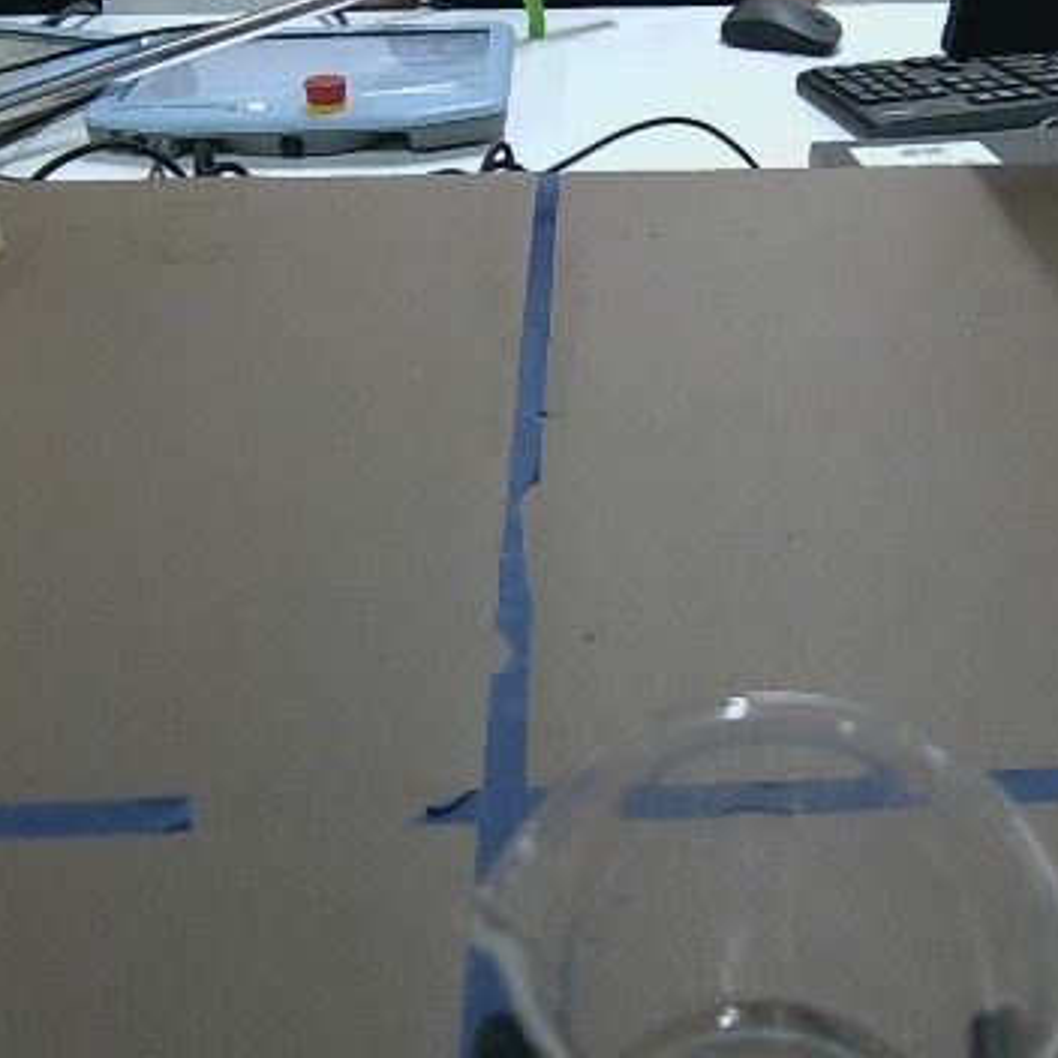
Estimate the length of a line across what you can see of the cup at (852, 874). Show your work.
Real size ≈ 12.2 cm
Edges: (491, 874), (1056, 874)
Apparent size = 1056 - 491 = 565 px
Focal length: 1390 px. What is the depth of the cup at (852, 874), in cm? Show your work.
Depth = focal length · real size / apparent size = 1390 · 12.2 / 565 = 30.0 cm
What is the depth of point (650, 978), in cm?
28.2
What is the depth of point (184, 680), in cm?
36.1
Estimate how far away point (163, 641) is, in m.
0.375
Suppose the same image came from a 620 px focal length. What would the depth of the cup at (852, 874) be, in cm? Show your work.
Depth = focal length · real size / apparent size = 620 · 12.2 / 565 = 13.4 cm
